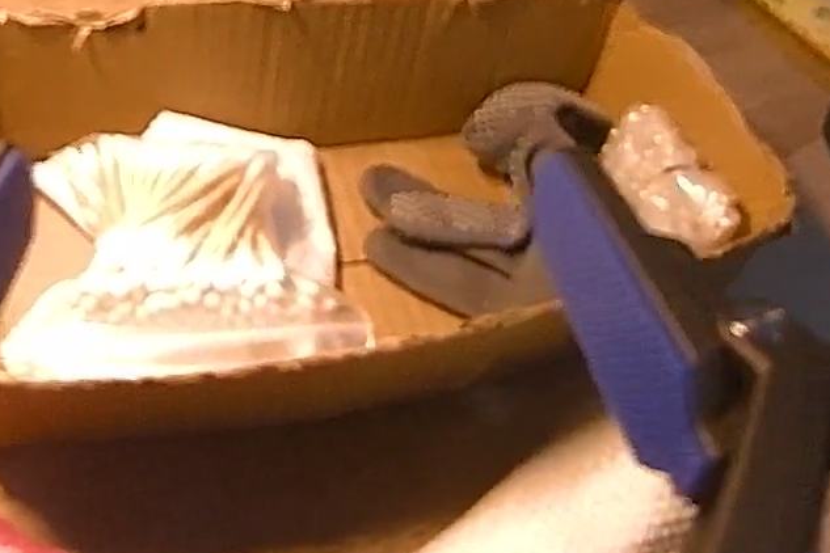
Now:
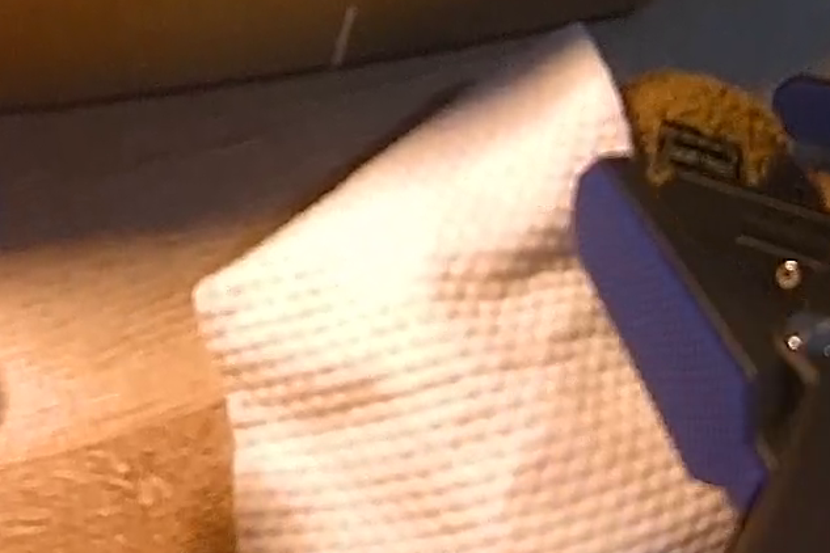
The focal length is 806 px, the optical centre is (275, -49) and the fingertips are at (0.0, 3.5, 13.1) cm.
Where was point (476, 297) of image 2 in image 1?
out of view
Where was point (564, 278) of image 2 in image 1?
out of view
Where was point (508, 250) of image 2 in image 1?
out of view
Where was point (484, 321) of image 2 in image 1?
out of view
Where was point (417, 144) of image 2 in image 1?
[537, 475]
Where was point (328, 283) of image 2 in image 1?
out of view
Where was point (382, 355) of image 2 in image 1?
out of view
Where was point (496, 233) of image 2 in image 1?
[606, 549]
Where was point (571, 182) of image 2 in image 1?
[661, 503]
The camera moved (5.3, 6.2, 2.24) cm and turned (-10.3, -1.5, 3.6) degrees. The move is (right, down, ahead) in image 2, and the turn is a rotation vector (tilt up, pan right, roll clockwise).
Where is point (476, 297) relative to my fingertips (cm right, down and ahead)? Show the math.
Match in image 1: out of view, so can't triangulate
Depth ≈ 14.3 cm
Right of the camera ≈ 3.9 cm
Down from the camera ≈ 6.7 cm
From the fingertips = (right, down, depth) − fingertips = (3.9, 6.7, 14.3) − (0.0, 3.5, 13.1) = (3.9, 3.2, 1.2) cm
Would closing now pinch that exact spot? no
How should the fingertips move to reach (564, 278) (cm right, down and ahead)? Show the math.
Match in image 1: out of view, so can't triangulate
Depth ≈ 14.8 cm
Right of the camera ≈ 5.9 cm
Down from the camera ≈ 6.7 cm
From the fingertips = (right, down, depth) − fingertips = (5.9, 6.7, 14.8) − (0.0, 3.5, 13.1) = (5.9, 3.2, 1.7) cm
Would closing now pinch that exact spot? no
